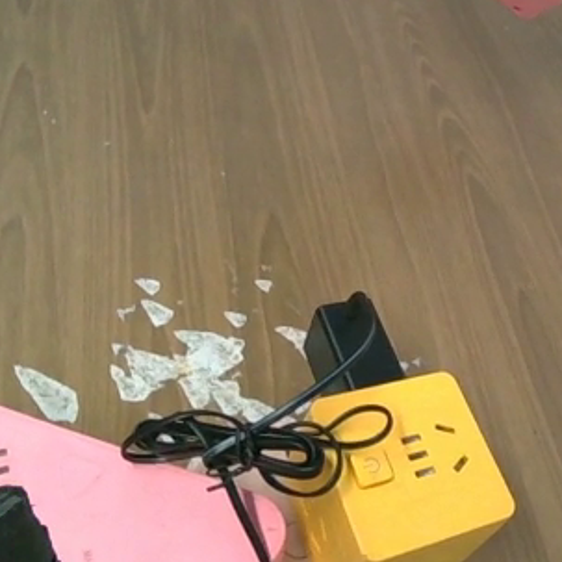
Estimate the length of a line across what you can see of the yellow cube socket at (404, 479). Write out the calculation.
Actual size ~ 7.4 cm
Edge pixels: (299, 515), (489, 451)
Apparent size = sqrt((489 - 299)**2 + (515 - 451)**2) = 200 px
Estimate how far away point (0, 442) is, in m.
0.242
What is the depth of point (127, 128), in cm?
42.8
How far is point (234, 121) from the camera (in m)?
0.459
